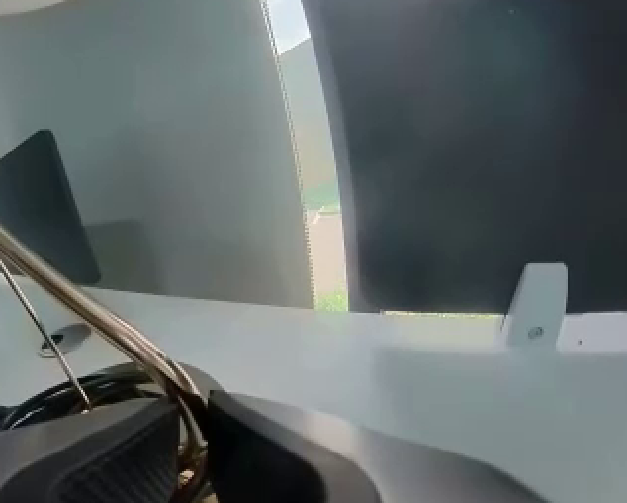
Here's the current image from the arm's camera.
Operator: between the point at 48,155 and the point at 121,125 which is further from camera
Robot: point at 121,125
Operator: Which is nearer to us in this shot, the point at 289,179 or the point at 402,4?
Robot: point at 402,4
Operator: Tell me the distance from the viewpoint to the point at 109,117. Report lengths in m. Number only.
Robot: 0.430
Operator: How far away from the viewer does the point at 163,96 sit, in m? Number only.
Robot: 0.400
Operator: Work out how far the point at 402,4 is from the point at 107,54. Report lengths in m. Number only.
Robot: 0.505
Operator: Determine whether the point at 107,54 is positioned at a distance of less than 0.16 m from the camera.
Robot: Nope
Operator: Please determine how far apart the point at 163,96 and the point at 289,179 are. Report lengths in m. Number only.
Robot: 0.246
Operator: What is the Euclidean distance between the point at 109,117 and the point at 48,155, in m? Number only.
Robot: 0.209
